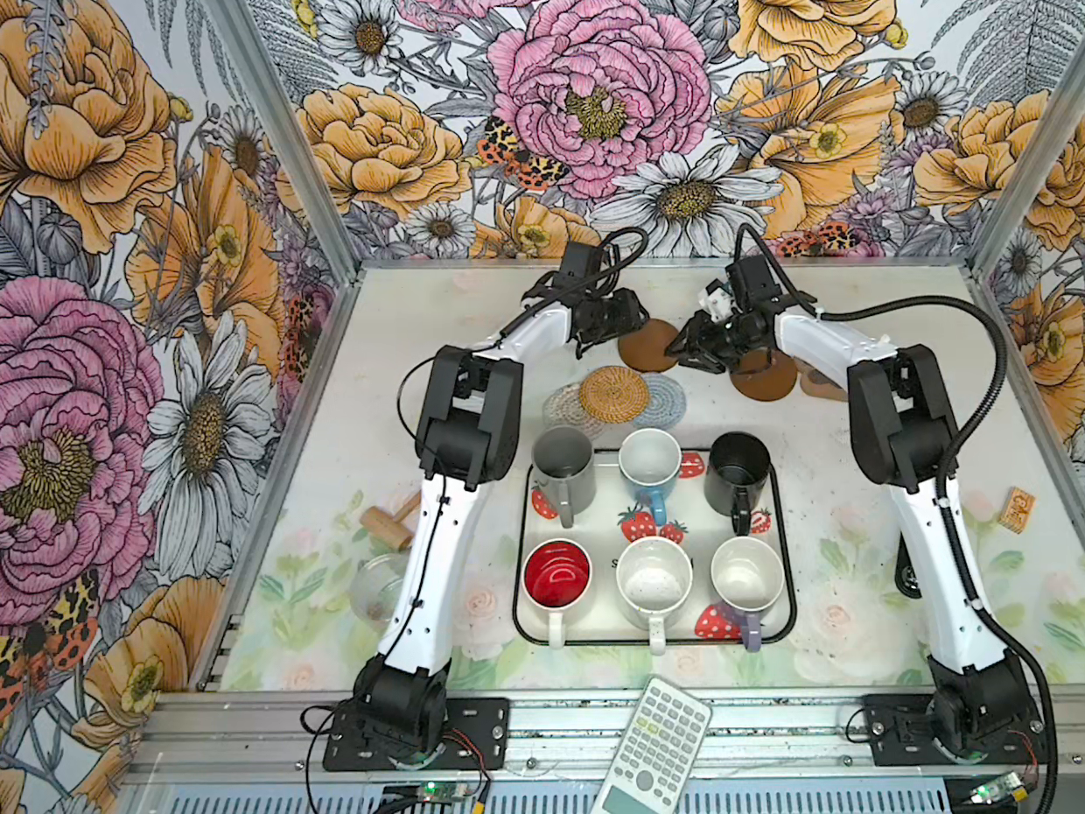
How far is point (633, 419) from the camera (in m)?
1.013
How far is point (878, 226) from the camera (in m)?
1.242
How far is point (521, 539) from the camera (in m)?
0.889
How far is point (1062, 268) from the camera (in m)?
1.062
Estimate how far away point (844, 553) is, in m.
0.892
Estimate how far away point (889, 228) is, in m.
1.244
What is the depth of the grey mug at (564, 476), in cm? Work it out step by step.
Endpoints: (564, 424), (564, 527)
Real size: about 13.0 cm
Apparent size = 527 - 424 = 103 px
Focal length: about 660 px
Depth = focal length * real size / apparent size = 660 * 13.0 / 103 = 83.3 cm
